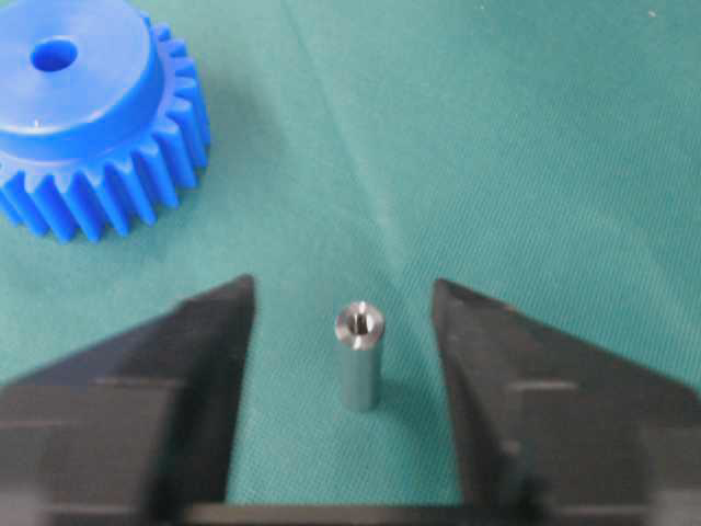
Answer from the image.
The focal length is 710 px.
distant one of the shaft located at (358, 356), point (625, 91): point (625, 91)
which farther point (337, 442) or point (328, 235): point (328, 235)
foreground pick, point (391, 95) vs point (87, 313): point (87, 313)
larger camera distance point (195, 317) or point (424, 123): point (424, 123)
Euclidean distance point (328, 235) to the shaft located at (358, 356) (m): 0.069
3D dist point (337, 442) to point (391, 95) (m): 0.130
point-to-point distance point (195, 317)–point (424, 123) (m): 0.155
